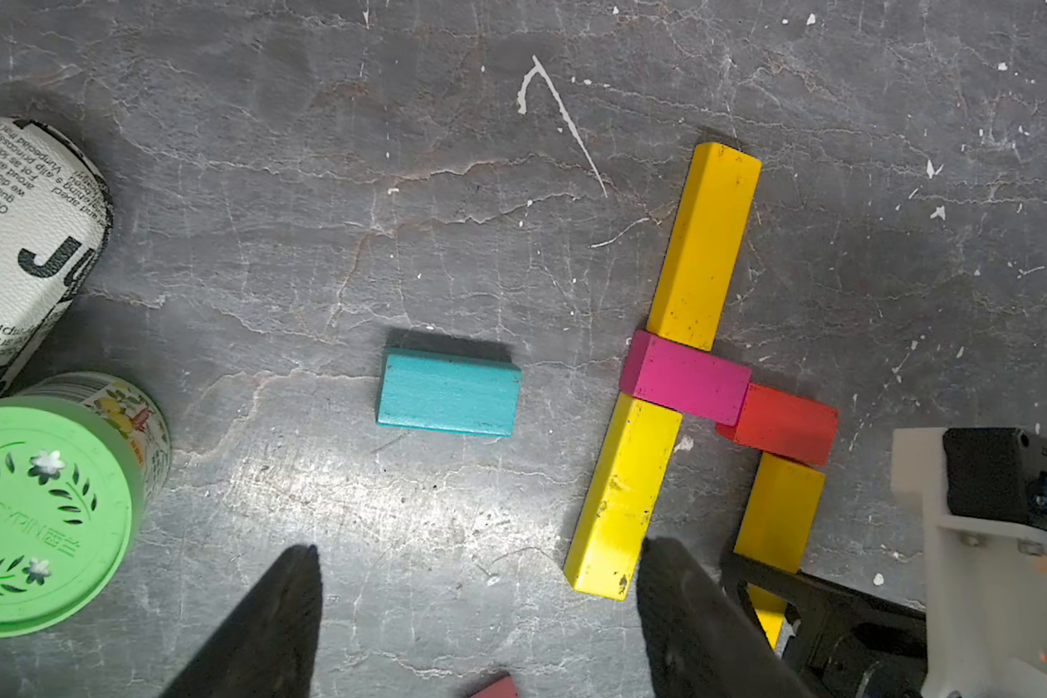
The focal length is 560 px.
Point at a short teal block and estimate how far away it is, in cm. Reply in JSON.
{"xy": [442, 392], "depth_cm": 23.9}
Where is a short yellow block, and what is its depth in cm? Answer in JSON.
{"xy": [641, 437], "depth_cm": 26.5}
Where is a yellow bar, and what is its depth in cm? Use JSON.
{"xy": [785, 496], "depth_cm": 28.6}
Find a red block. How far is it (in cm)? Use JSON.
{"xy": [785, 423], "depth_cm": 28.4}
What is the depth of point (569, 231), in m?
0.27
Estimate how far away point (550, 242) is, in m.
0.26
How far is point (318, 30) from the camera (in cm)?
23.2
